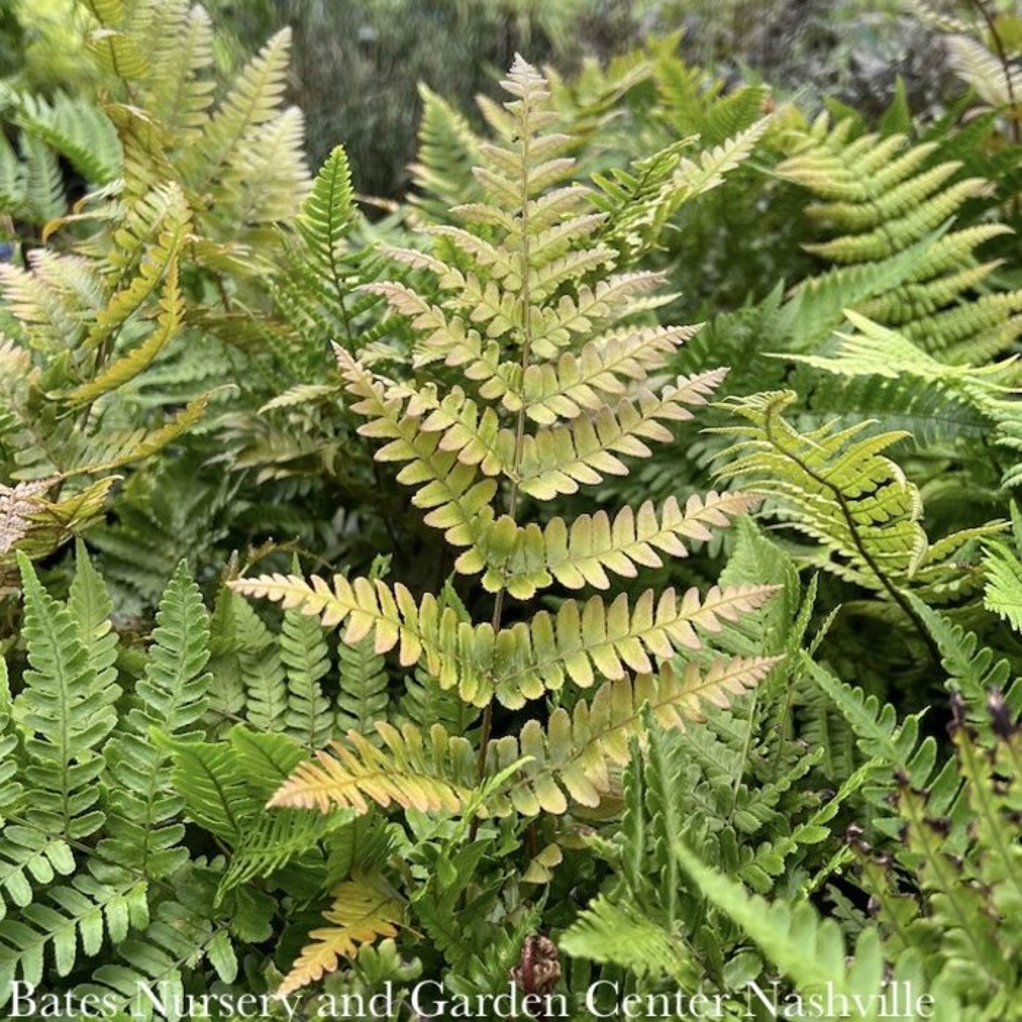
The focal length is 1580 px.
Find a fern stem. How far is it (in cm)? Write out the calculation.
Pixel: (857, 542)
Opposite edges: (767, 416), (939, 662)
Apparent size = √((939 - 767)² + (662 - 416)²) = 300 px
Real size ≈ 13.9 cm
Distance from the camera = focal length × real size / apparent size = 1580 × 13.9 / 300 = 73.2 cm
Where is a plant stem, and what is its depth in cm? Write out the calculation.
Pixel: (519, 427)
Opposite edges: (472, 835), (524, 105)
Apparent size = √((524 - 472)² + (835 - 105)²) = 732 px
Real size ≈ 31.2 cm
Distance from the camera = focal length × real size / apparent size = 1580 × 31.2 / 732 = 67.3 cm
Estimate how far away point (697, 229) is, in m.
0.977
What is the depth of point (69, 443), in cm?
77.3
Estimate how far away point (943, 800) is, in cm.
62.1
